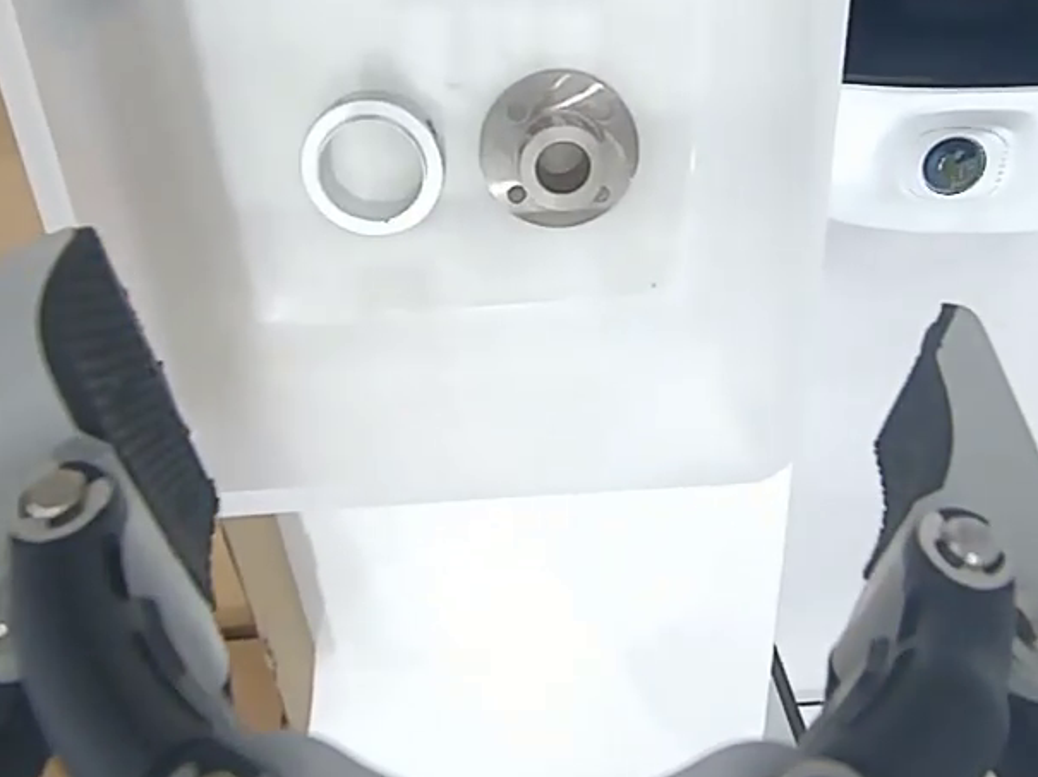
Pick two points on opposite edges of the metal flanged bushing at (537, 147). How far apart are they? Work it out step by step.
Physical size ~ 5.4 cm
Opposite edges: (481, 147), (637, 147)
Size in pixels = 637 - 481 = 156 px
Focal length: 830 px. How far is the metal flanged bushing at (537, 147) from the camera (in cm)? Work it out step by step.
Depth = focal length * physical size / size in pixels = 830 * 5.4 / 156 = 28.7 cm
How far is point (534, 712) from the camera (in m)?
0.441
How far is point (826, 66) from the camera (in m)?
0.191
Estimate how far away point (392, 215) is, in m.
0.294
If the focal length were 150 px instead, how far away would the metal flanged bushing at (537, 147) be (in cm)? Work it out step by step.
Depth = focal length * physical size / size in pixels = 150 * 5.4 / 156 = 5.2 cm
